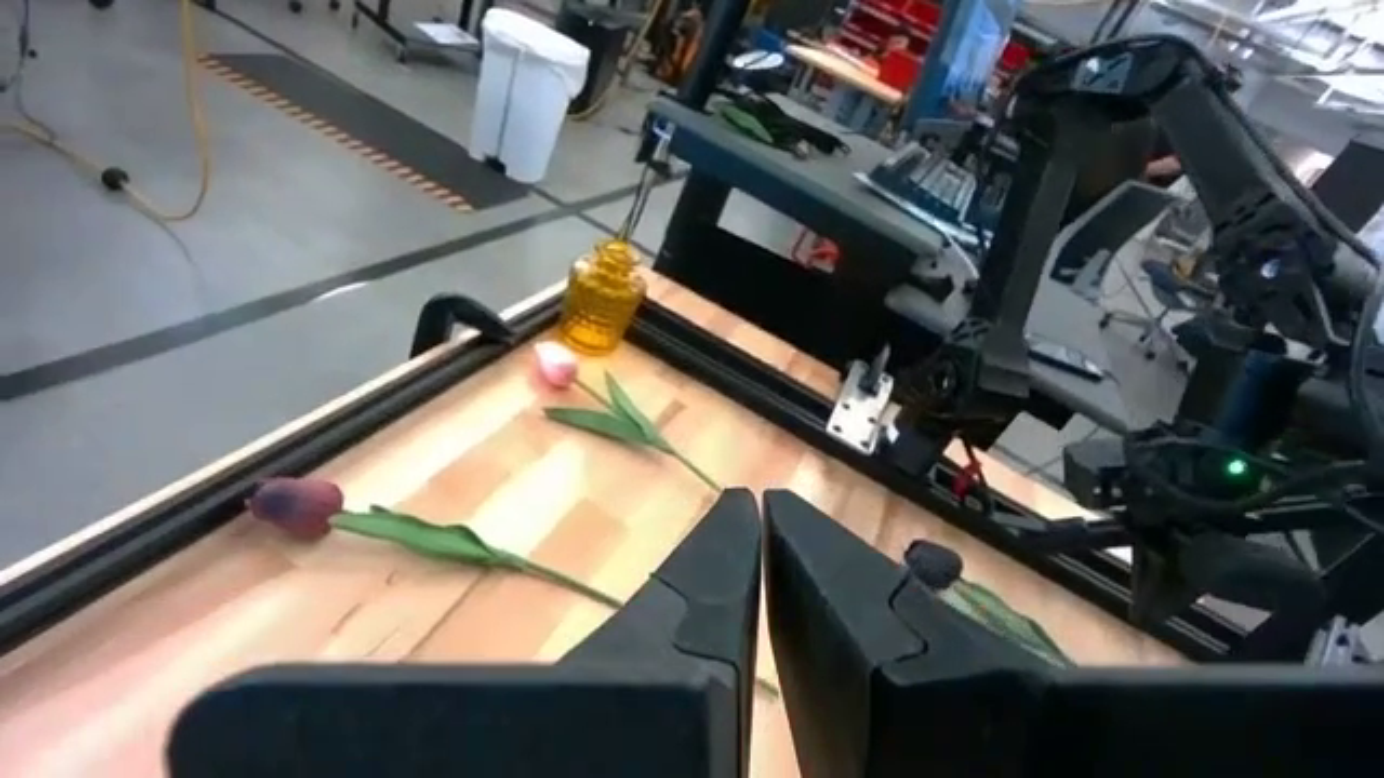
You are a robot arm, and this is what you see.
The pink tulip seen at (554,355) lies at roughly 59.8 cm from the camera.
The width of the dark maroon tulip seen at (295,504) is 3.8 cm.
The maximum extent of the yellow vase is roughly 11.3 cm.
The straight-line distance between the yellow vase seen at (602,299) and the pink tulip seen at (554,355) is 8.6 cm.
